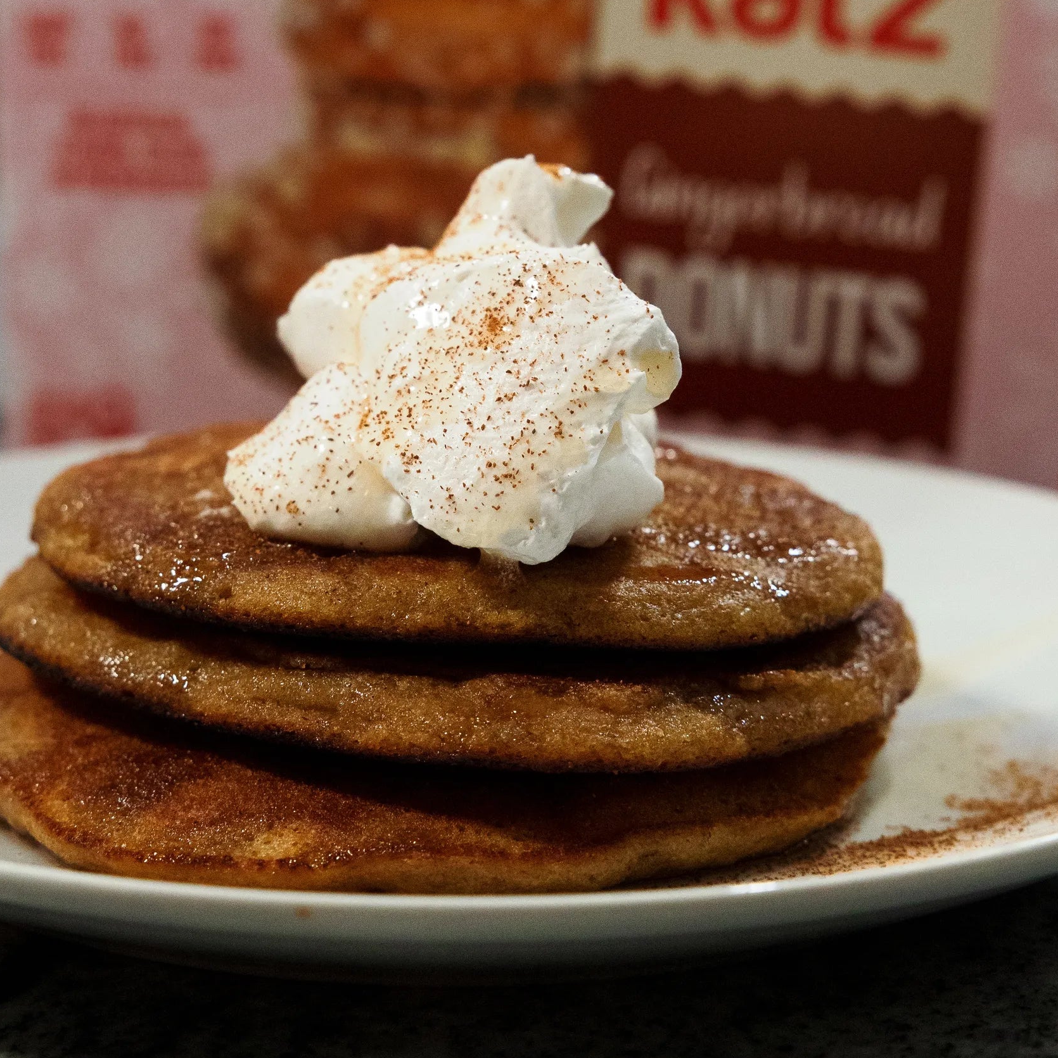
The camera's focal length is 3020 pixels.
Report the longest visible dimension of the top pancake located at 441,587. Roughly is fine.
around 0.10 m

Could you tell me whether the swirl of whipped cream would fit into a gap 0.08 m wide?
yes

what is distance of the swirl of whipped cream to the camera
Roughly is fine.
around 0.36 m

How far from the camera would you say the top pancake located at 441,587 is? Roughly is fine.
around 0.35 m

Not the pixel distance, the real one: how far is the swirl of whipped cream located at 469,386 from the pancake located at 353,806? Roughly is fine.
around 0.05 m

